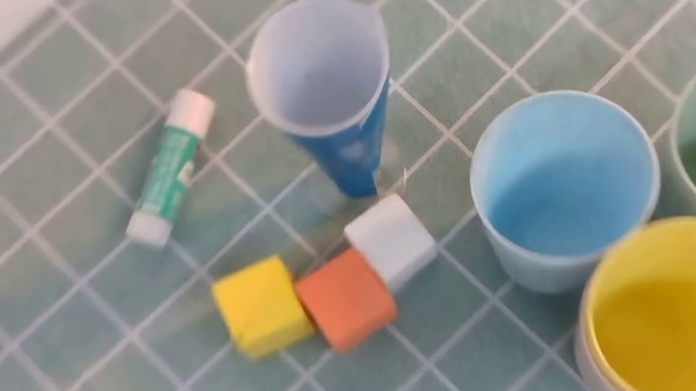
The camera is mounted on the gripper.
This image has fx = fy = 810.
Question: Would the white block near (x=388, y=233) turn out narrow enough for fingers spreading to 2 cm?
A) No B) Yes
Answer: A) No

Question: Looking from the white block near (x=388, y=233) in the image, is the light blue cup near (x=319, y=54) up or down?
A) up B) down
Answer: A) up

